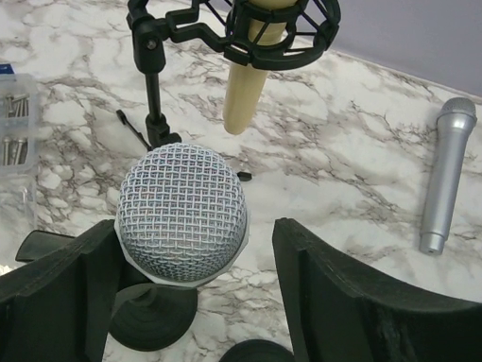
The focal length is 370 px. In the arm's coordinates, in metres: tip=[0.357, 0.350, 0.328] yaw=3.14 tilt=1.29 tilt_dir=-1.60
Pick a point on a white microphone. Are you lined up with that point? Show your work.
White microphone: pixel (182, 217)
Going straight down, the gripper lands at: (198, 228)
Error right in the image: about -0.006 m
Error up in the image: about -0.005 m (measured parallel to the ground, though from here the point appears above the landing spot)
Image right, in the arm's axes = (cos(yaw), sin(yaw)) = (cos(3.14), sin(3.14)) = (-1.000, 0.002)
Image up, in the arm's axes = (-sin(yaw), cos(yaw)) = (-0.002, -1.000)
Move = error right * image right + error up * image up = -0.006 * (-1.000, 0.002) + (-0.005) * (-0.002, -1.000) = (0.006, 0.005) m
New position = tip + move = (0.357, 0.350) + (0.006, 0.005) = (0.363, 0.355) m
Distance to move = sqrt(0.006^2 + 0.005^2) = 0.008 m
Lined up (within 0.02 m)? 0.008 < 0.02, so yes
